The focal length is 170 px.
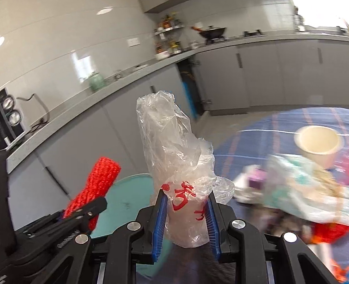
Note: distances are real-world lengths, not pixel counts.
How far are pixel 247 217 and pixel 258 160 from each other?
0.412ft

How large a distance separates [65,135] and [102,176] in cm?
55.9

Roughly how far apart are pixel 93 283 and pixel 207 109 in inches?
78.12

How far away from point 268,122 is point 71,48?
58.35 inches

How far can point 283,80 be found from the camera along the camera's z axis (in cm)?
135.2

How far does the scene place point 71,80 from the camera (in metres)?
1.146

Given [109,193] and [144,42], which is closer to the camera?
[109,193]

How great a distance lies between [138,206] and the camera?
1.477ft

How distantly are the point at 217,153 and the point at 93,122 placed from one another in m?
0.618

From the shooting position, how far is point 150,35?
1892mm

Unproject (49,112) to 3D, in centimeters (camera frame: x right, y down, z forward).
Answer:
(-89.9, -22.1, 100.0)

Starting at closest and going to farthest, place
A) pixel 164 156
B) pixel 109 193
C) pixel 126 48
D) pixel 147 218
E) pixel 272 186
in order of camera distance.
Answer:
1. pixel 147 218
2. pixel 164 156
3. pixel 272 186
4. pixel 109 193
5. pixel 126 48

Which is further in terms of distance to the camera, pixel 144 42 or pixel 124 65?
pixel 144 42

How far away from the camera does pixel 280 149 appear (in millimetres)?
297

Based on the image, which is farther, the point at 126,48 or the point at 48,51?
the point at 126,48

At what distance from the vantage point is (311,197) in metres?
0.133

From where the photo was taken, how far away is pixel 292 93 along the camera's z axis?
137.4 cm

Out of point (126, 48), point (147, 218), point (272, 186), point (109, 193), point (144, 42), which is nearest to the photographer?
point (147, 218)

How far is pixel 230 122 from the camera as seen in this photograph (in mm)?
1723

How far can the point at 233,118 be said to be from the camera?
1775 millimetres

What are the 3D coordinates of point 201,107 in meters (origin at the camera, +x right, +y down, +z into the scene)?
(0.308, -0.398, 1.950)

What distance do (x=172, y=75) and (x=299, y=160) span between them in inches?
50.06

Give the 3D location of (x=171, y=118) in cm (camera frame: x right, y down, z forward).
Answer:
(-0.2, -1.6, 11.7)
